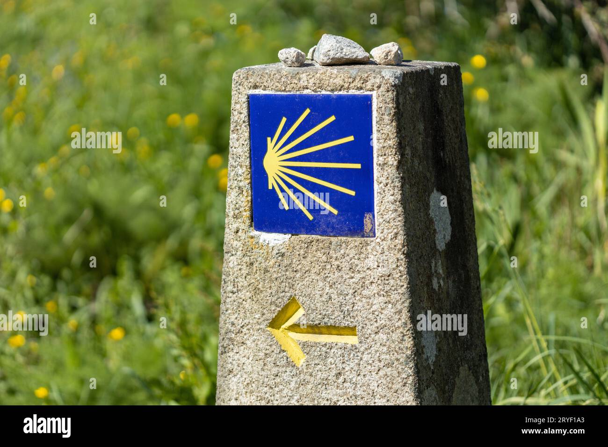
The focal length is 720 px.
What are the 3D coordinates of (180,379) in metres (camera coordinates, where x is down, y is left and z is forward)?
(0.56, 0.45, 2.62)

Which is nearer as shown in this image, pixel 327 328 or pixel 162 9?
pixel 327 328

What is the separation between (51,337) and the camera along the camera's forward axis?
325cm

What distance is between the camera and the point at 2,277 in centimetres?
353

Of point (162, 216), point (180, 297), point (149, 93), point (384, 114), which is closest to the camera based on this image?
point (384, 114)

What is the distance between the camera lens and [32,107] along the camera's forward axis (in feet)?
14.8

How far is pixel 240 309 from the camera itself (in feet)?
6.75

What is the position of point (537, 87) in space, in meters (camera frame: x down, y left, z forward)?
(-0.78, -1.35, 4.18)

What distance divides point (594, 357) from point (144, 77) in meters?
3.26

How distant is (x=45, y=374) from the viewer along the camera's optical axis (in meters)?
2.93

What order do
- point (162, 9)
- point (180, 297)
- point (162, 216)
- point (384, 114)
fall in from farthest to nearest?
point (162, 9) → point (162, 216) → point (180, 297) → point (384, 114)

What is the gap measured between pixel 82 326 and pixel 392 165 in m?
2.05

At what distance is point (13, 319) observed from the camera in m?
3.29

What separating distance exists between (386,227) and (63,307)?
2066mm

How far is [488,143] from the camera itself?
12.0ft

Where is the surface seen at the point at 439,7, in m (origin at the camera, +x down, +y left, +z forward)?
(-1.52, -0.95, 5.08)

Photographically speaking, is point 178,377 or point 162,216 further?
point 162,216

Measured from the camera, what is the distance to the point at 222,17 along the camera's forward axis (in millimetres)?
5086

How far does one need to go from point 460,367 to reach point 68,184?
2.55 metres

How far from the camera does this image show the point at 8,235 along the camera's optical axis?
147 inches

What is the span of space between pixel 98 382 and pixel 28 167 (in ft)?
5.54

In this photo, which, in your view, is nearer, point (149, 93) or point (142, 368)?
point (142, 368)
